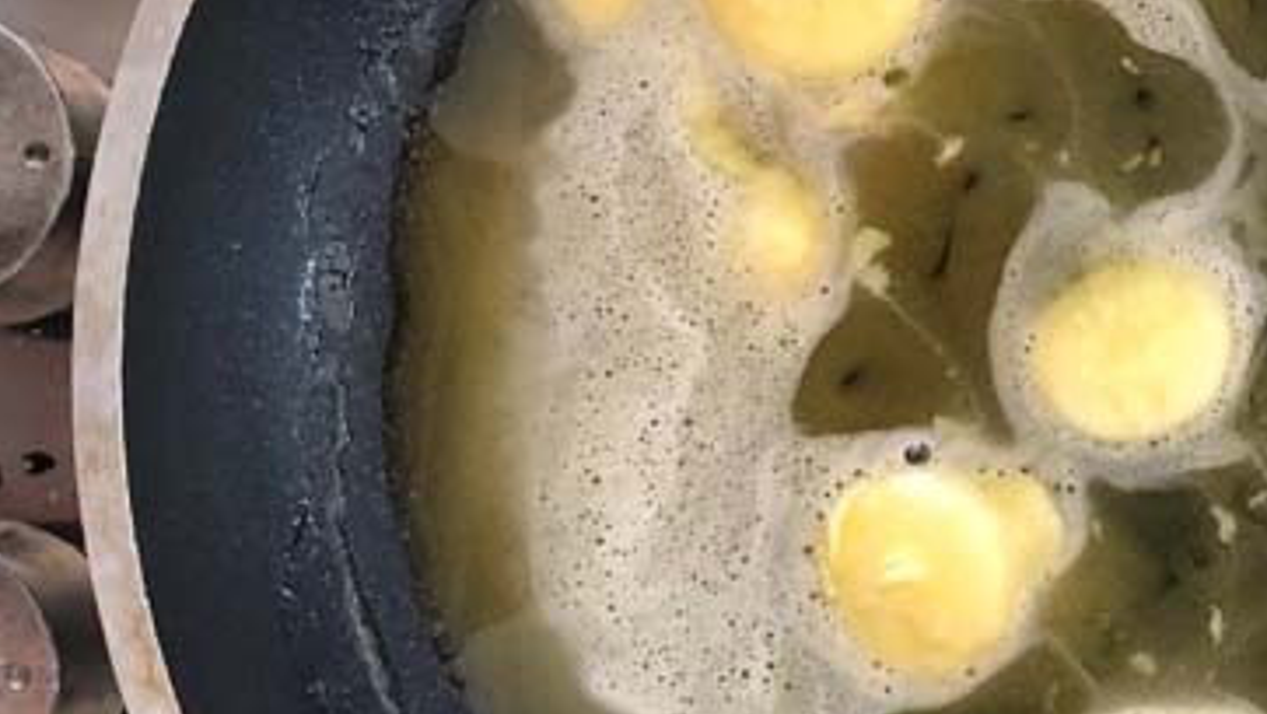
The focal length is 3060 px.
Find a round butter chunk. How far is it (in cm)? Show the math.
Position in the image: (936, 565)
Edge pixels: (831, 603), (1058, 519)
Size in the image = sqrt((1058 - 831)^2 + (603 - 519)^2) = 242 px
True size: about 3.2 cm
Distance = focal length * true size / size in the image = 3060 * 3.2 / 242 = 40.5 cm
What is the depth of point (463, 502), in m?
0.41
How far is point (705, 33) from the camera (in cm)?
41.1
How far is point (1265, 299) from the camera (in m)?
0.41
